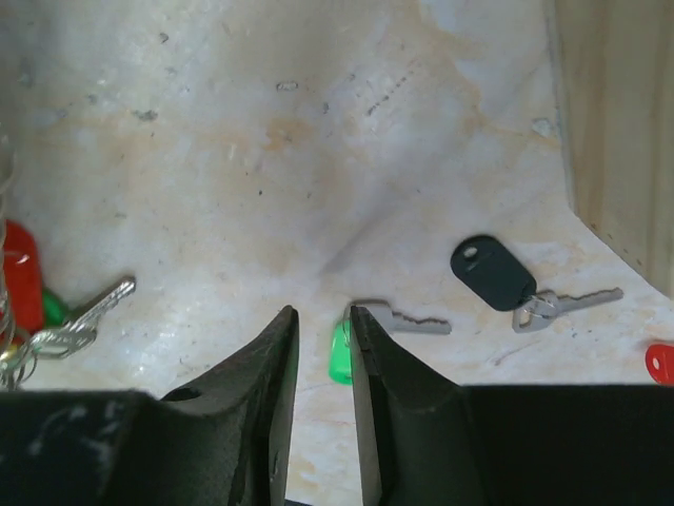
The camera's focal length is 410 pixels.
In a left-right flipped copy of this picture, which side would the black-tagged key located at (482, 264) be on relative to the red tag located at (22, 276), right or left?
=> left
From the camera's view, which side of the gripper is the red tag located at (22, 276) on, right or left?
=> left
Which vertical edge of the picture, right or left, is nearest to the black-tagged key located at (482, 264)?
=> right
